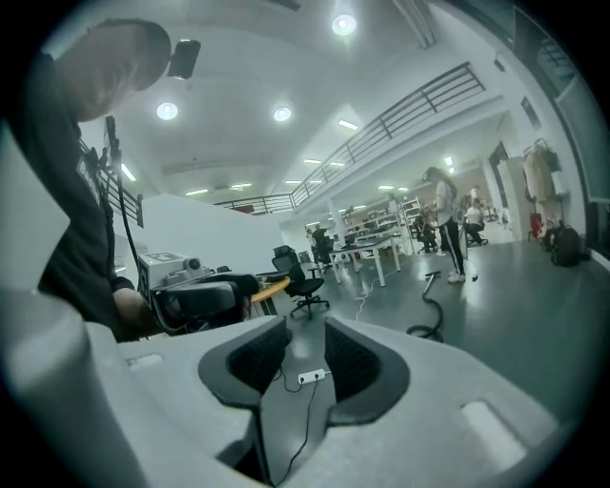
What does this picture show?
A fisheye view past dark gripper jaws shows a large bright workspace with desks, office chairs and several people, including one in a cap close by on the left.
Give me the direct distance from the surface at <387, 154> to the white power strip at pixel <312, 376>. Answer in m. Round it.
4.3 m
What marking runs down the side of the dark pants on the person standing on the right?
A white stripe
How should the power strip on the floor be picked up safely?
Grip its casing, don't pull the cords
